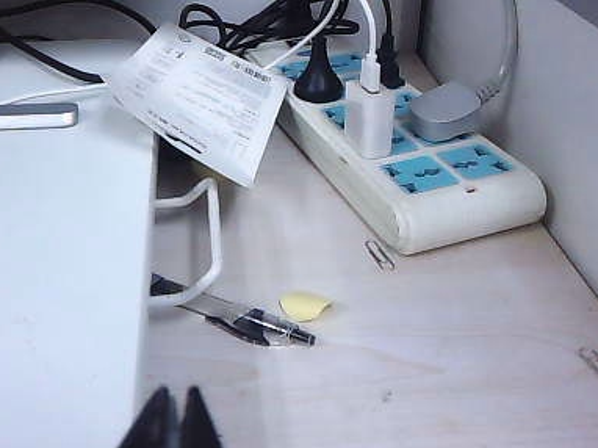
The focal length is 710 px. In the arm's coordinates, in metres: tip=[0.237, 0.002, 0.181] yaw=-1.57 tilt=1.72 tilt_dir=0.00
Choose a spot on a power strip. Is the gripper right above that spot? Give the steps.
Power strip: at (407, 163)
Spot straight below the gripper: below the picture
Gap right in the picture ≈ 0.098 m
Gap up in the picture ≈ 0.322 m
Picture right, in the arm's axes = (cos(yaw), sin(yaw)) = (cos(-1.57), sin(-1.57)) = (0.001, -1.000)
Picture up, in the arm's axes = (-sin(yaw), cos(yaw)) = (1.000, 0.001)
Move = gap right * picture right + gap up * picture up = 0.098 * (0.001, -1.000) + 0.322 * (1.000, 0.001) = (0.322, -0.098) m
Goal = tip + move = (0.237, 0.002) + (0.322, -0.098) = (0.559, -0.096) m
Length of the move = sqrt(0.322^2 + (-0.098)^2) = 0.337 m
Lined up (within 0.02 m)? 0.337 >= 0.02, so no
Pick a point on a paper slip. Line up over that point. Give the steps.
Paper slip: at (205, 102)
Spot straight below the gripper: below the picture
Gap right in the picture ≈ -0.027 m
Gap up in the picture ≈ 0.354 m
Picture right, in the arm's axes = (cos(yaw), sin(yaw)) = (cos(-1.57), sin(-1.57)) = (0.001, -1.000)
Picture up, in the arm's axes = (-sin(yaw), cos(yaw)) = (1.000, 0.001)
Move = gap right * picture right + gap up * picture up = -0.027 * (0.001, -1.000) + 0.354 * (1.000, 0.001) = (0.354, 0.027) m
Goal = tip + move = (0.237, 0.002) + (0.354, 0.027) = (0.591, 0.029) m
Length of the move = sqrt(0.354^2 + 0.027^2) = 0.355 m
Lined up before the move (within 0.02 m)? 0.355 >= 0.02, so no
